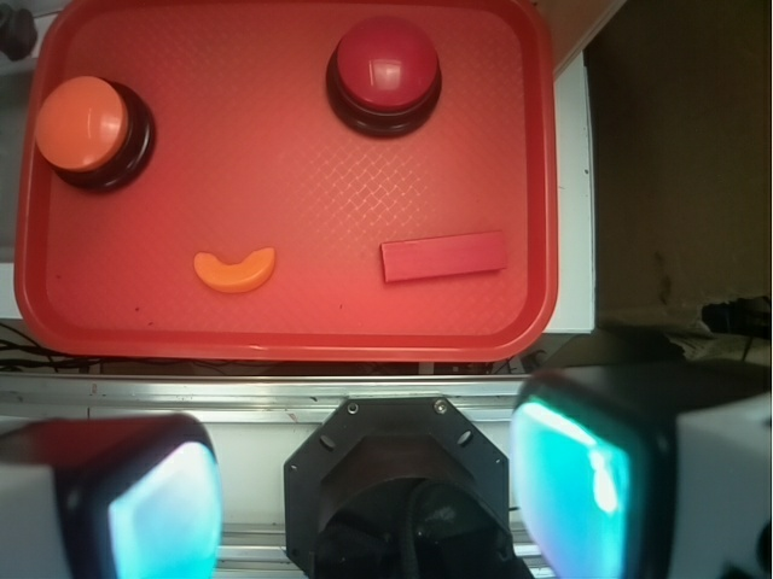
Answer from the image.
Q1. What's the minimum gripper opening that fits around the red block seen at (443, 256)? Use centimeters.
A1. About 2.8 centimeters.

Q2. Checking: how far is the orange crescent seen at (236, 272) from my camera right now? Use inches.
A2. About 11.2 inches.

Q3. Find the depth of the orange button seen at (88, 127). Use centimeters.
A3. About 26.1 centimeters.

